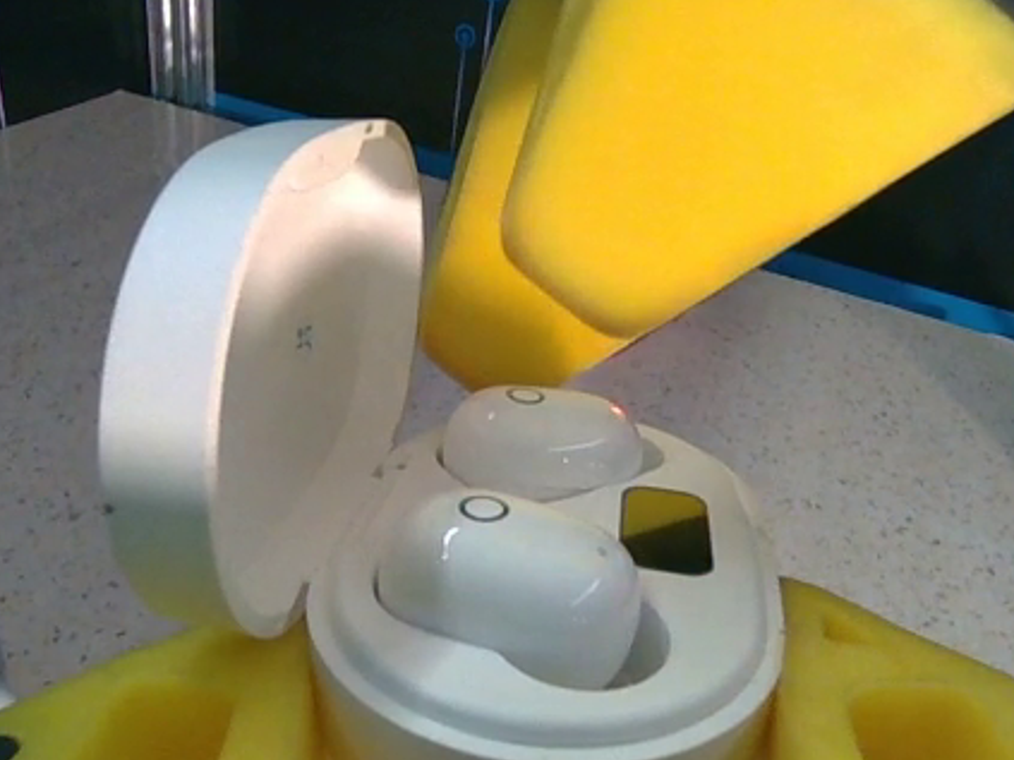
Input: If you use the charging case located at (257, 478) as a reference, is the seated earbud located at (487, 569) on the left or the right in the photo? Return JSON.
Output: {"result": "right"}
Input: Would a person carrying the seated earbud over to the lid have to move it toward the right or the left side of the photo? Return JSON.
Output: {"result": "left"}
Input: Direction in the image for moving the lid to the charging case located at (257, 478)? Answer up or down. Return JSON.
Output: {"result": "down"}
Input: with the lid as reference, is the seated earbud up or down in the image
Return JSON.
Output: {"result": "down"}
